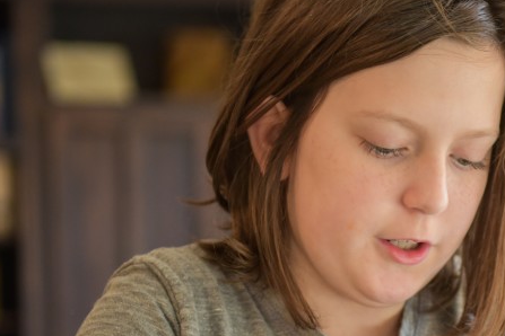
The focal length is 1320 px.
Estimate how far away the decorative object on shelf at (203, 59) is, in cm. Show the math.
Opposite edges: (200, 26), (200, 100)
Real size ≈ 27.3 cm
Apparent size = 100 - 26 = 74 px
Distance = focal length × real size / apparent size = 1320 × 27.3 / 74 = 487.0 cm
